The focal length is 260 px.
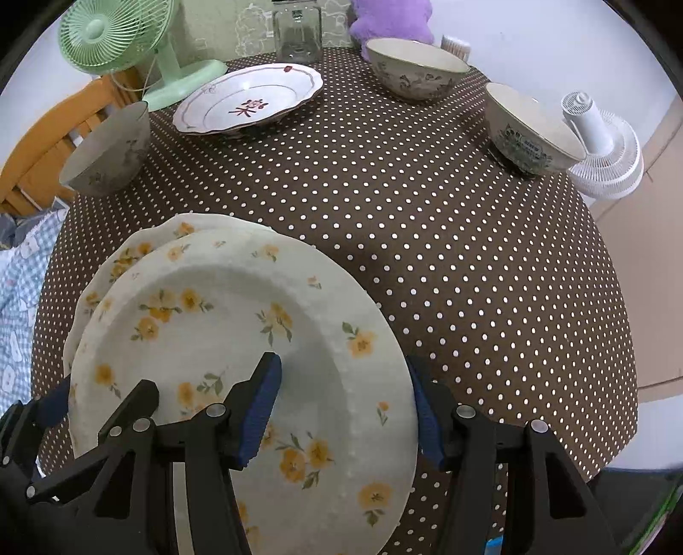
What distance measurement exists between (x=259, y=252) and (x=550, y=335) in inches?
8.44

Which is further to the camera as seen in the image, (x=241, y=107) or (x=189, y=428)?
(x=241, y=107)

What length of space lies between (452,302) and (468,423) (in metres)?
0.110

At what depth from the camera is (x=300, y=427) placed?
0.358 ft

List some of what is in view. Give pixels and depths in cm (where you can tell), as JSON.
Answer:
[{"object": "brown tablecloth", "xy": [469, 255], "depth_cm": 17.8}, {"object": "green fan", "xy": [110, 39]}]

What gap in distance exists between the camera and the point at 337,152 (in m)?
0.212

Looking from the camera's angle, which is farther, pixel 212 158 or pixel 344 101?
pixel 344 101

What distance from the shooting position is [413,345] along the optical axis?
6.09 inches

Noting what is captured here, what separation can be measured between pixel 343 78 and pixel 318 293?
0.336 meters

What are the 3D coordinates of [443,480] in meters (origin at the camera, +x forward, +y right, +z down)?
(0.123, 0.065, 0.117)

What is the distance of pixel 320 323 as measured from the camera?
0.109m

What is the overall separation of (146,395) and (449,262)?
0.210 metres

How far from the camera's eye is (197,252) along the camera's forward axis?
0.128 metres

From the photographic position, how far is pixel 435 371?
0.490 ft

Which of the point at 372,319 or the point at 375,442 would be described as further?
the point at 372,319

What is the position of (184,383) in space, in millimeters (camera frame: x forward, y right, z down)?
(124, -87, 52)

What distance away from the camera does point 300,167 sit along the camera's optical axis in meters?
0.204

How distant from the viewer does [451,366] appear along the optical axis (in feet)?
0.492
